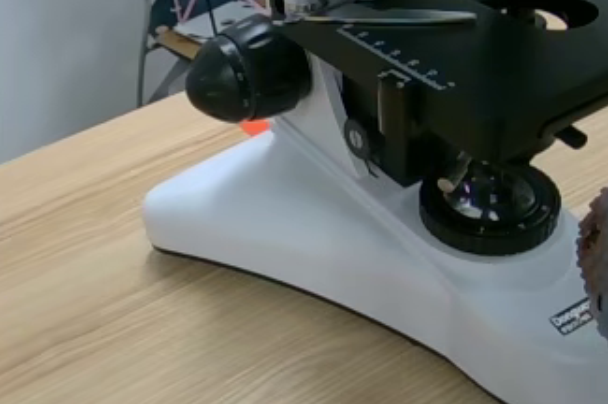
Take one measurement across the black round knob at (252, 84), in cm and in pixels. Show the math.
Real size ≈ 5.0 cm
Edges: (219, 34), (273, 115)
Size in the image = √((273 − 219)² + (115 − 34)²) = 97 px
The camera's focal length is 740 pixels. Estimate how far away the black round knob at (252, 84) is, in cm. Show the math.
Depth = focal length × real size / size in the image = 740 × 5.0 / 97 = 38.1 cm
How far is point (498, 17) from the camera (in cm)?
27.2
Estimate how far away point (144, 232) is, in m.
0.500
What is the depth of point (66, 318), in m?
0.449
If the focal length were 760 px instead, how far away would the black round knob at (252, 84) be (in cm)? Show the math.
Depth = focal length × real size / size in the image = 760 × 5.0 / 97 = 39.2 cm
